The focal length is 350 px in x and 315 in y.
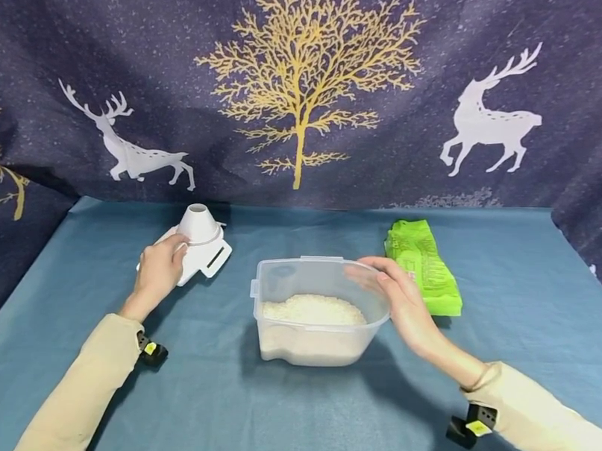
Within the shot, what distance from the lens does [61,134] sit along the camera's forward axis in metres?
0.534

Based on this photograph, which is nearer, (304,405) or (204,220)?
(304,405)

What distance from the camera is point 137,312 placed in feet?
1.481

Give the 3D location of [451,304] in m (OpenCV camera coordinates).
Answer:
(0.219, 0.128, 0.540)

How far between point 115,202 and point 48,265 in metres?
0.197

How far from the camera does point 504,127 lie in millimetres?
605

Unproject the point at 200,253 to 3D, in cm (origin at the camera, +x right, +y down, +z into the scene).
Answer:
(-17.0, 5.4, 58.3)

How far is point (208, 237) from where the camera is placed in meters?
0.611

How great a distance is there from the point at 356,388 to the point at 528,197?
549 millimetres

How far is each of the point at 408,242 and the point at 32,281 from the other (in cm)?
64.3

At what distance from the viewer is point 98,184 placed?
66.0cm

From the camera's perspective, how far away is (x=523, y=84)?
21.56 inches

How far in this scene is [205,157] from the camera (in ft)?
1.950

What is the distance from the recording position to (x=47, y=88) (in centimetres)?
48.6

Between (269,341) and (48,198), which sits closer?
(269,341)

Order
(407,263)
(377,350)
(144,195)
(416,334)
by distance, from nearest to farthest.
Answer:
(416,334)
(377,350)
(407,263)
(144,195)

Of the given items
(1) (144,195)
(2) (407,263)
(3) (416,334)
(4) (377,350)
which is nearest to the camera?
(3) (416,334)

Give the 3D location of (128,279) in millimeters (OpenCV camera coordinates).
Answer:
(-301, 105, 590)

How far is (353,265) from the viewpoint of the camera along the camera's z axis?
1.529ft

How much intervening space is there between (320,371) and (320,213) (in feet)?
1.126

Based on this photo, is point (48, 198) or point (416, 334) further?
point (48, 198)

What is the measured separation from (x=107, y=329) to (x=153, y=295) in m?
0.076

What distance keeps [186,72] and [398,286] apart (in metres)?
0.400
